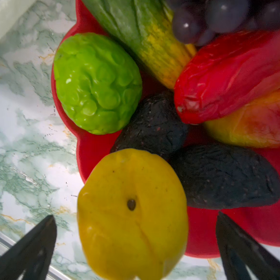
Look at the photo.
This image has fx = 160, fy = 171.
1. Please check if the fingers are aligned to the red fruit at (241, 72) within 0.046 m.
No.
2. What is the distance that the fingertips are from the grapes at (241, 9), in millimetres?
Approx. 113 mm.
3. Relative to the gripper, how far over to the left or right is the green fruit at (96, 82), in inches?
Left by 0.9 in.
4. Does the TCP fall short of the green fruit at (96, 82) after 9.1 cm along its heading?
No.
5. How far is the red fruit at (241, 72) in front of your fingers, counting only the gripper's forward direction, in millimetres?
Approx. 28 mm.
